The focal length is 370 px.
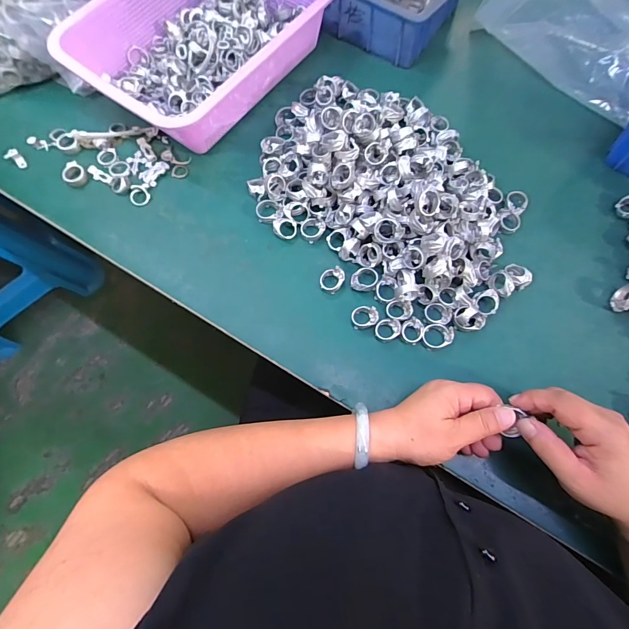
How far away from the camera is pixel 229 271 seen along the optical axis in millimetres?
416

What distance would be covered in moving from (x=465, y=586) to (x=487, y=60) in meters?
0.62

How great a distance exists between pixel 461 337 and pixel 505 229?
14.1cm

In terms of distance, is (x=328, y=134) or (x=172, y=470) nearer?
(x=172, y=470)

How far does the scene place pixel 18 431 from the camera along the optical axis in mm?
1094

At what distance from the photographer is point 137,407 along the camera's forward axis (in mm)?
1100

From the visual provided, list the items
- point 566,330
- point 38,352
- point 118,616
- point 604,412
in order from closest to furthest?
point 118,616, point 604,412, point 566,330, point 38,352

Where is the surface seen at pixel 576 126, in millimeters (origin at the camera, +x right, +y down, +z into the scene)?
(340, -243, 455)

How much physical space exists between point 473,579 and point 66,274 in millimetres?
1258

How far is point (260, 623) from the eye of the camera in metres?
0.16

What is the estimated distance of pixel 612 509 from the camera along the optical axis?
0.856 feet

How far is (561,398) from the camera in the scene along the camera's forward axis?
27.8 cm

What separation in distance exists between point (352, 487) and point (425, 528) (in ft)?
0.18

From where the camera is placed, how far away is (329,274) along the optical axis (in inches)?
15.95

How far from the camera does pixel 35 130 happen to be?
48.9 centimetres

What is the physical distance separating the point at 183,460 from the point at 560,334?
0.38 meters

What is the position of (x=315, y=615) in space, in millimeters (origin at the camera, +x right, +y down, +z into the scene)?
(1, 138, 167)

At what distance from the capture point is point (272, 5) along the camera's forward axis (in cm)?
50.7

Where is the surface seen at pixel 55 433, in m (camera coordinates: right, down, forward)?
(-0.733, 0.338, 1.086)

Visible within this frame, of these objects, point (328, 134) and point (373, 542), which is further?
point (328, 134)

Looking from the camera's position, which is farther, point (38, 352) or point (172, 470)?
point (38, 352)

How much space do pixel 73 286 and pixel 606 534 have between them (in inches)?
52.14

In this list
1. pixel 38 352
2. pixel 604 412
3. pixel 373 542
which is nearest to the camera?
pixel 373 542
